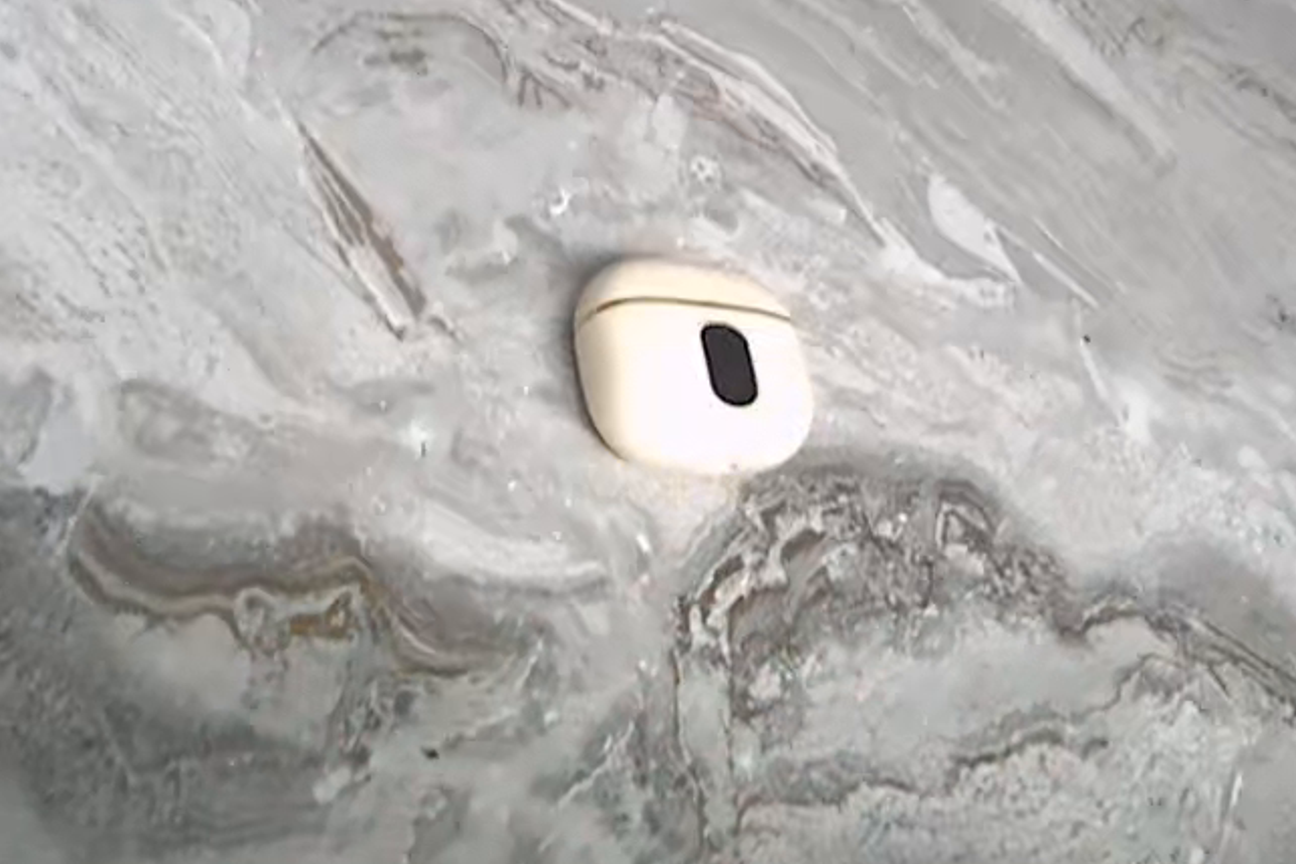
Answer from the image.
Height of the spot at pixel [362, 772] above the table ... 0 centimeters
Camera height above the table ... 22 centimeters
